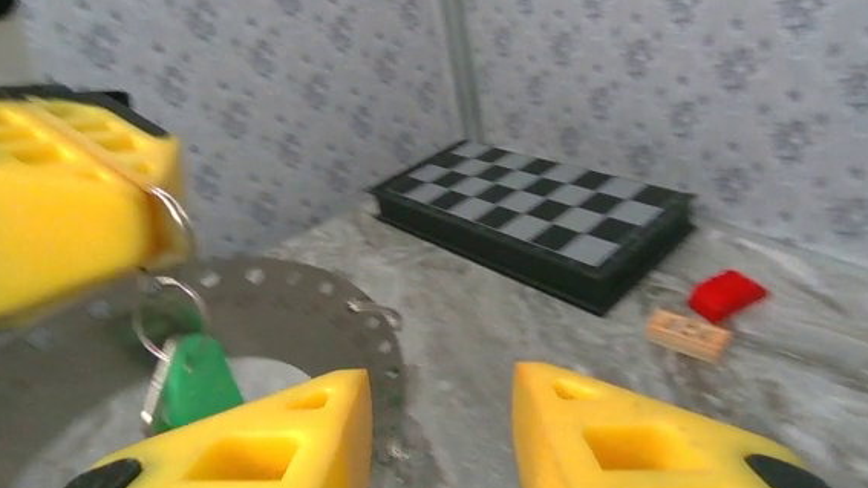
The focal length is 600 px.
From the camera's view, does the chessboard at pixel [577, 233] sit to the right or to the left of the small red block at pixel [730, 291]? Answer: Left.
Robot gripper fingers open to 50 mm: is the small red block at pixel [730, 291] too wide to fit between them? Answer: No.
